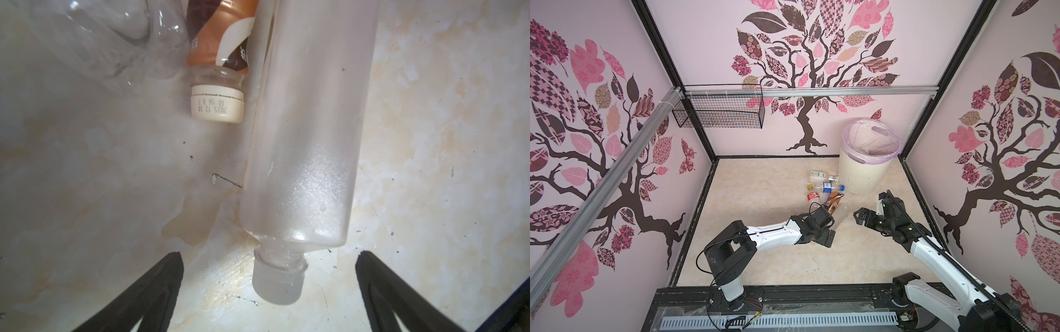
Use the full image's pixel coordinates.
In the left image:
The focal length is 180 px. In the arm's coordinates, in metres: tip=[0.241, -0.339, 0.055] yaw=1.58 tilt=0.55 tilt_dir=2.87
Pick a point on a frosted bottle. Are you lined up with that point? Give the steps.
Frosted bottle: pixel (303, 137)
Going straight down, the gripper lands at: (265, 259)
Gap right in the picture: about 0.015 m
Gap up in the picture: about 0.059 m
Picture right, in the arm's axes = (cos(yaw), sin(yaw)) = (cos(1.58), sin(1.58)) = (-0.009, 1.000)
Picture up, in the arm's axes = (-sin(yaw), cos(yaw)) = (-1.000, -0.009)
Move = gap right * picture right + gap up * picture up = 0.015 * (-0.009, 1.000) + 0.059 * (-1.000, -0.009) = (-0.059, 0.014) m
New position = tip + move = (0.241, -0.339) + (-0.059, 0.014) = (0.182, -0.325) m
Length of the move = sqrt((-0.059)^2 + 0.014^2) = 0.061 m
Lined up (within 0.02 m)? 0.061 >= 0.02, so no
